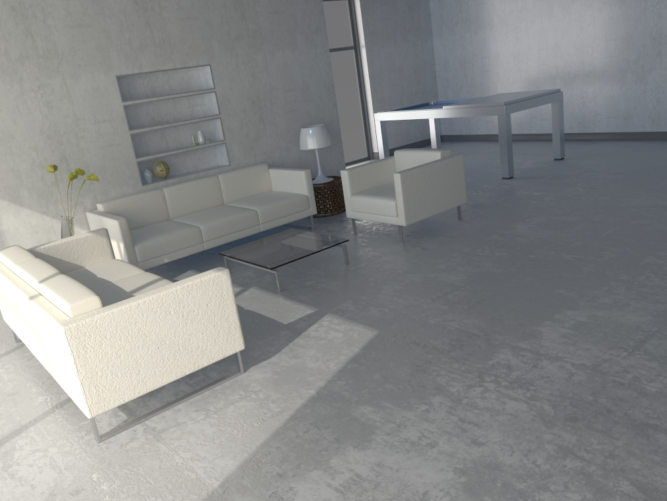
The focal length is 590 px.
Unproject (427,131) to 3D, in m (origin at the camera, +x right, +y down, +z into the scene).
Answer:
(1.61, -2.04, 10.04)

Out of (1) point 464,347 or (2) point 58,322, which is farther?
(1) point 464,347

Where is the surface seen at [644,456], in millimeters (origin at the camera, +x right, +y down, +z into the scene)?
(1090, 722, 2051)

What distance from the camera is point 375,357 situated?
304 cm

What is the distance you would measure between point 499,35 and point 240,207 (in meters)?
5.60

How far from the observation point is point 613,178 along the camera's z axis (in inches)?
235

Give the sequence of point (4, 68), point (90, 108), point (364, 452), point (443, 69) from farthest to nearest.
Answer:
point (443, 69)
point (90, 108)
point (4, 68)
point (364, 452)

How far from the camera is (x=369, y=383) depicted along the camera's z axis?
2797 millimetres

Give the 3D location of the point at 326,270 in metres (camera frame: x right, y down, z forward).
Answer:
(-0.05, 0.15, 4.49)

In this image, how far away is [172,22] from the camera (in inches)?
212

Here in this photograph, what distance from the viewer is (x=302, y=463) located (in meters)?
2.29

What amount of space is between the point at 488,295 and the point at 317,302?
1.10 meters

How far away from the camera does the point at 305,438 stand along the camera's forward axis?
2.45m

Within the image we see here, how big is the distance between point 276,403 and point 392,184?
9.84 ft

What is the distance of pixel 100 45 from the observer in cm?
502

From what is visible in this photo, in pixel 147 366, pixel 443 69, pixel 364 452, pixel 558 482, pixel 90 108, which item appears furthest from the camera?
pixel 443 69

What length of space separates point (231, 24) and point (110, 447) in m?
4.41

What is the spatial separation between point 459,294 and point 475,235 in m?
1.25

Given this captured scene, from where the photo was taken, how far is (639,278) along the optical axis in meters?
3.51

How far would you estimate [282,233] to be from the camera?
4.99 meters

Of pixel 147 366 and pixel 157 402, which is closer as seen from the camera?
pixel 147 366

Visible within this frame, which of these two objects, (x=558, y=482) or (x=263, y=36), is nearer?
(x=558, y=482)

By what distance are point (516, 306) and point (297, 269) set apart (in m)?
1.83
